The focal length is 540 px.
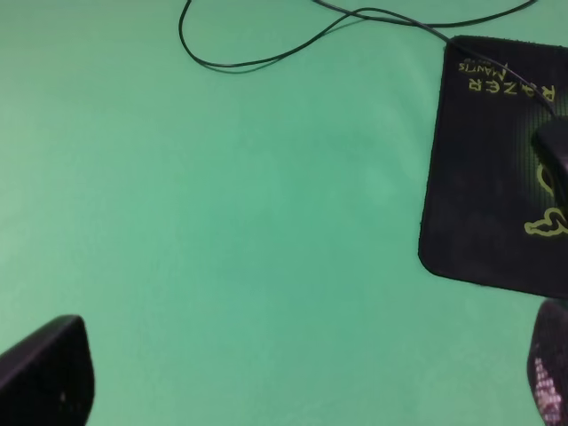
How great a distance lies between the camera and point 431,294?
0.37 metres

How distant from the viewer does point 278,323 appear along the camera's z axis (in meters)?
0.36

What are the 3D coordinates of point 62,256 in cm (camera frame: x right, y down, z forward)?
(-16.2, 2.9, 39.0)

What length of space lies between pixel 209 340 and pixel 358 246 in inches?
4.86

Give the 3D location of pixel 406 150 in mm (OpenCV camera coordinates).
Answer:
(95, -52, 431)

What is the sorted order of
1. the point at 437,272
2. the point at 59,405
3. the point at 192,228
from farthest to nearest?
1. the point at 192,228
2. the point at 437,272
3. the point at 59,405

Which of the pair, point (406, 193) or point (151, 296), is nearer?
point (151, 296)

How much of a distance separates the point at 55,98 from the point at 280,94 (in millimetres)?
194

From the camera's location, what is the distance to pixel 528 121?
0.44 meters

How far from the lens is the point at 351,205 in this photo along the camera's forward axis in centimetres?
40.6

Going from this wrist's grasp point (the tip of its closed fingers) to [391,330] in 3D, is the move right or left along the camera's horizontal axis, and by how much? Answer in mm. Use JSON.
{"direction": "right", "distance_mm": 65}

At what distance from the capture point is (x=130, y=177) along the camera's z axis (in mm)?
424

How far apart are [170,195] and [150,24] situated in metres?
0.20

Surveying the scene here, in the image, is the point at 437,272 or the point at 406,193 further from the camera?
the point at 406,193

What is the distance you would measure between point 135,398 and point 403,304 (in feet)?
0.60

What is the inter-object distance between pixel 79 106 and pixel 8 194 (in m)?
0.10

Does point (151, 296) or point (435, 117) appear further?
point (435, 117)

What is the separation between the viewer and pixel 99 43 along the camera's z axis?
0.50 m

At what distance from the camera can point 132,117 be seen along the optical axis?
45.5 centimetres

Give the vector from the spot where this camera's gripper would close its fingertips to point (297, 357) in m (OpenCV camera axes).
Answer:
(0.003, 0.061, 0.225)

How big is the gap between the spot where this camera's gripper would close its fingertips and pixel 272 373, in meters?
0.23

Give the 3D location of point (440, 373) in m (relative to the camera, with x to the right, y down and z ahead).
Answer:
(0.096, 0.099, 0.342)

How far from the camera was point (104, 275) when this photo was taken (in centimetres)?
38.1

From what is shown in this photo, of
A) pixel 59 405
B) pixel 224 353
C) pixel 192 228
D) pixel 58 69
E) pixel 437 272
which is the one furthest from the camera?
pixel 58 69

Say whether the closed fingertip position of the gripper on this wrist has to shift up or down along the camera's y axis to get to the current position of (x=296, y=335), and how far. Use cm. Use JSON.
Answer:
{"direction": "down", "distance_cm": 4.9}

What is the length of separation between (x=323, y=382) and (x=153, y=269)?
142mm

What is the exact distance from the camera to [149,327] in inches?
14.21
